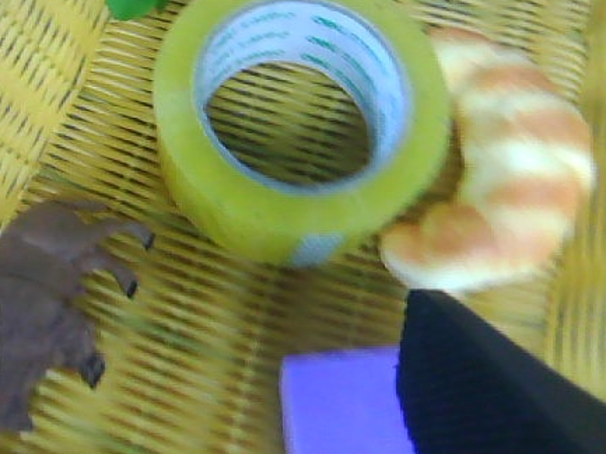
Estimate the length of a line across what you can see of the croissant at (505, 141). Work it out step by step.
Real span ~ 9.9 cm
Edges: (468, 293), (526, 59)
Apparent span = sqrt((526 - 468)**2 + (293 - 59)**2) = 241 px
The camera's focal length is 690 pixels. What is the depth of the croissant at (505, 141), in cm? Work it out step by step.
Depth = focal length * real span / apparent span = 690 * 9.9 / 241 = 28.3 cm
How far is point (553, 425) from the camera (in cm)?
6.6
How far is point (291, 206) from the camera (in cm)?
24.1
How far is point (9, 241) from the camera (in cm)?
25.5
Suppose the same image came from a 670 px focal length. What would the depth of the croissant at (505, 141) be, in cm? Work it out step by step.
Depth = focal length * real span / apparent span = 670 * 9.9 / 241 = 27.5 cm
